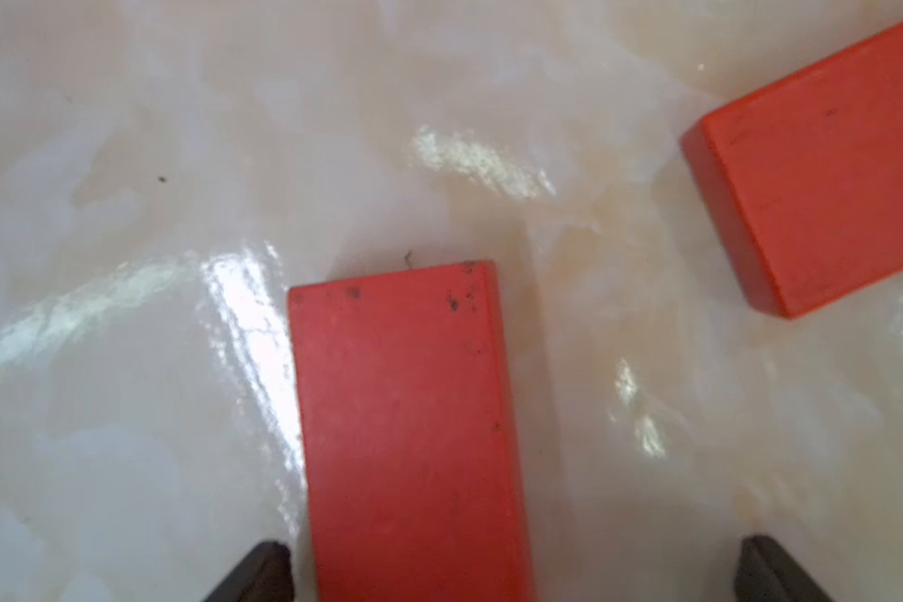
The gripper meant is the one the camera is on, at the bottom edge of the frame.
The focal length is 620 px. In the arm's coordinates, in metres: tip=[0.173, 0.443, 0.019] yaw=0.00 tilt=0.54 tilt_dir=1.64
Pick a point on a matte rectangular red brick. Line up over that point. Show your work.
Matte rectangular red brick: at (412, 494)
Spot straight below the gripper: (505, 582)
Offset right in the image ≈ -0.013 m
Offset up in the image ≈ 0.015 m
Image right, in the arm's axes = (cos(yaw), sin(yaw)) = (cos(0.00), sin(0.00)) = (1.000, 0.000)
Image up, in the arm's axes = (-sin(yaw), cos(yaw)) = (0.000, 1.000)
Move = offset right × image right + offset up × image up = -0.013 × (1.000, 0.000) + 0.015 × (0.000, 1.000) = (-0.013, 0.015) m
Target = tip + move = (0.173, 0.443) + (-0.013, 0.015) = (0.160, 0.458) m
Length of the move = √((-0.013)² + 0.015²) = 0.01985 m
Already lined up (within 0.02 m)? 0.01985 < 0.02, so yes
